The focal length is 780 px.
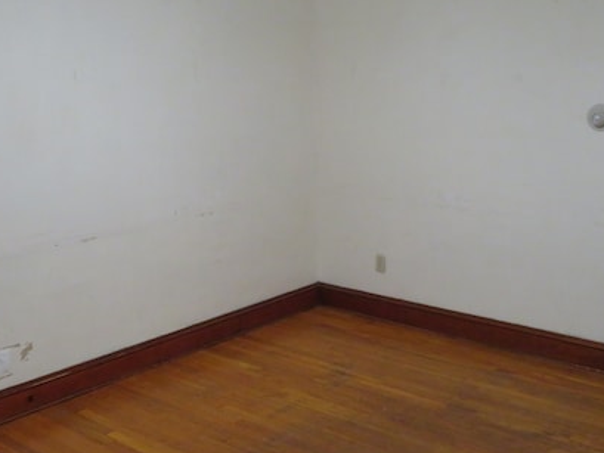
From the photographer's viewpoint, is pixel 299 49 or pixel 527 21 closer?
pixel 527 21

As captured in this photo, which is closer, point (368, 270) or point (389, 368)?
point (389, 368)

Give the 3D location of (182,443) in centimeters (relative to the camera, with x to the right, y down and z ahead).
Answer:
(-50, 91, 330)

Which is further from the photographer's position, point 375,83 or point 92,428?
point 375,83

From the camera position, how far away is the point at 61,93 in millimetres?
3566

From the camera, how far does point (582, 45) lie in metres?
3.75

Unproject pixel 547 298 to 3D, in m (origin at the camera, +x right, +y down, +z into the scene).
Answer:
(1.28, 0.38, 4.10)

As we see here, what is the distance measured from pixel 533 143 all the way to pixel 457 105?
49 cm

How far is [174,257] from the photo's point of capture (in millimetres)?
4176

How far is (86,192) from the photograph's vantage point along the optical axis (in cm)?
373

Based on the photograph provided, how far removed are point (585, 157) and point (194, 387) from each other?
222cm

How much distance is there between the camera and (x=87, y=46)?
3640 mm

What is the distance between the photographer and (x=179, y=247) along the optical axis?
165 inches

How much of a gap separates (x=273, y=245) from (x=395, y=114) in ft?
3.53

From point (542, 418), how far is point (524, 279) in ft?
2.99

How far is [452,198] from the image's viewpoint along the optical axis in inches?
172

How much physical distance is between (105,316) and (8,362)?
0.53 meters

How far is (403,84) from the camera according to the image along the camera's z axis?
445 centimetres

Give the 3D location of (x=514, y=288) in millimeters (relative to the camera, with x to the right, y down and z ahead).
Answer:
(1144, 333, 4215)

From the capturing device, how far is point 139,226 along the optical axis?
13.1ft

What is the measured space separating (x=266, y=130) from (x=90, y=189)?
4.09 feet
